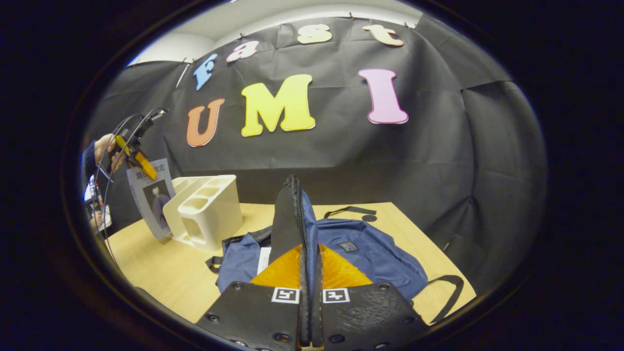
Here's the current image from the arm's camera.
Give me the depth of the schoolbag at (375, 258).
Options: 55.7 cm | 117.3 cm | 26.4 cm
26.4 cm
Give me the depth of the bookshelf at (207, 209).
Options: 48.1 cm | 106.4 cm | 71.6 cm | 32.4 cm
32.4 cm
Give me the depth of point (420, 253).
Options: 73.8 cm | 29.6 cm | 46.7 cm
29.6 cm
Give me the depth of point (196, 261).
Options: 57.4 cm | 30.3 cm
30.3 cm
Give me the depth of point (342, 282).
Options: 8.0 cm | 3.8 cm
8.0 cm
Give me the depth of point (191, 239).
Options: 34.9 cm | 17.3 cm
34.9 cm
Which is farther from the spot the photo was taken from, point (377, 121) or point (201, 161)?
Options: point (201, 161) | point (377, 121)
point (201, 161)
Distance of point (330, 289) from the lens?
Options: 6.8 cm | 14.0 cm
6.8 cm
